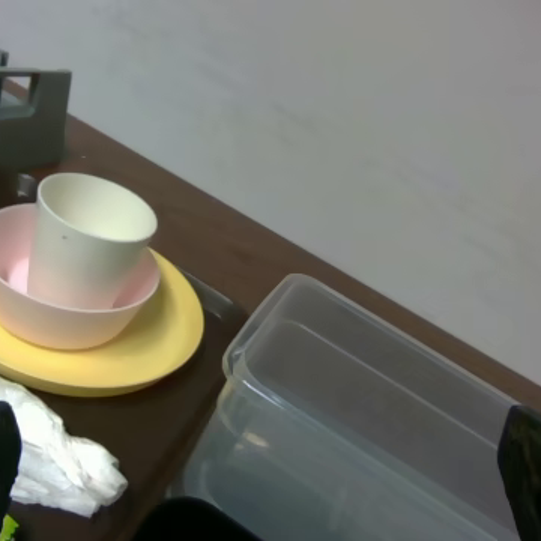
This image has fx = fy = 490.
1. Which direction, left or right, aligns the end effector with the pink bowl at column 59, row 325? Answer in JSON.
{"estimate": "left"}
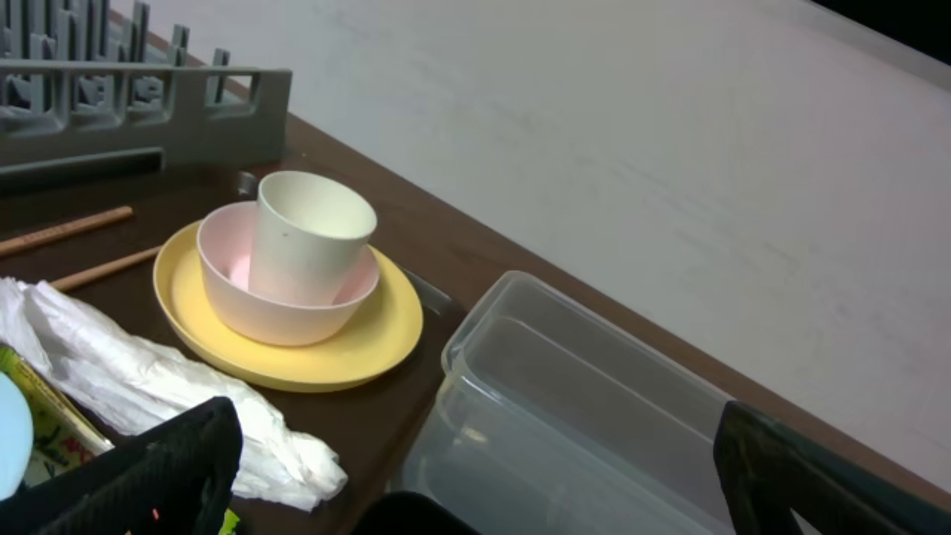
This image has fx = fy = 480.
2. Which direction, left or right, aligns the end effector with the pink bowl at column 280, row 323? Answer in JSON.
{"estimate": "left"}
